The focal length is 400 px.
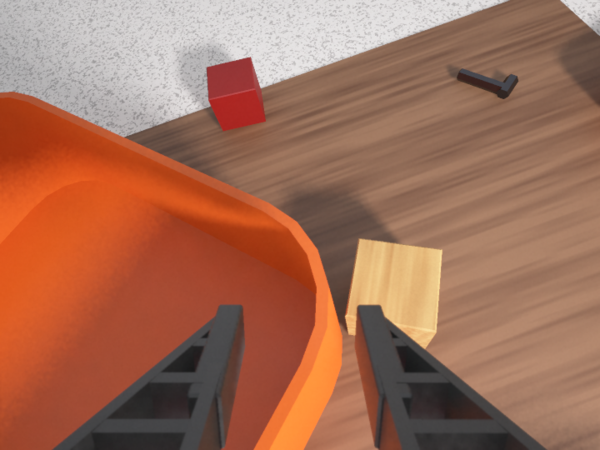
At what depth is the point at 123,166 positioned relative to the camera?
0.20m

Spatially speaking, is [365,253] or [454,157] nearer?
[365,253]

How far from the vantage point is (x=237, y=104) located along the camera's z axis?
0.26 m

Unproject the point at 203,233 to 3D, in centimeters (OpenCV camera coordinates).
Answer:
(-5.7, 0.5, 23.6)

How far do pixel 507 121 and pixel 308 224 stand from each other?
5.37 inches

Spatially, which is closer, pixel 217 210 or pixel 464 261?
pixel 217 210

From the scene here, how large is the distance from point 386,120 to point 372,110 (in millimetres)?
13

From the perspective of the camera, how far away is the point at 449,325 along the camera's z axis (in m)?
0.20

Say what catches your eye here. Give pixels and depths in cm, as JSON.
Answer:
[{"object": "cube", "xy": [235, 94], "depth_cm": 24.7}, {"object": "hex key", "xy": [488, 82], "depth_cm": 25.1}, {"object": "block", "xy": [397, 286], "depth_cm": 17.0}, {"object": "bin", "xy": [145, 283], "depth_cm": 22.6}]

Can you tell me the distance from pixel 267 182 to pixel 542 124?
169 millimetres

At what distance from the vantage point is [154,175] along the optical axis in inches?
7.37

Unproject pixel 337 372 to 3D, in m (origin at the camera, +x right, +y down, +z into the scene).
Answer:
(0.017, 0.068, 0.184)

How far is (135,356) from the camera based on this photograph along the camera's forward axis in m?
0.21

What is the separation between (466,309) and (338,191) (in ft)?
0.31

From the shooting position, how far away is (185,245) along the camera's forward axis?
234 millimetres

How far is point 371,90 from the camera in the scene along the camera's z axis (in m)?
0.27

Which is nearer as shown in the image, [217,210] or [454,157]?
[217,210]

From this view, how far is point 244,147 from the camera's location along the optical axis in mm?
265
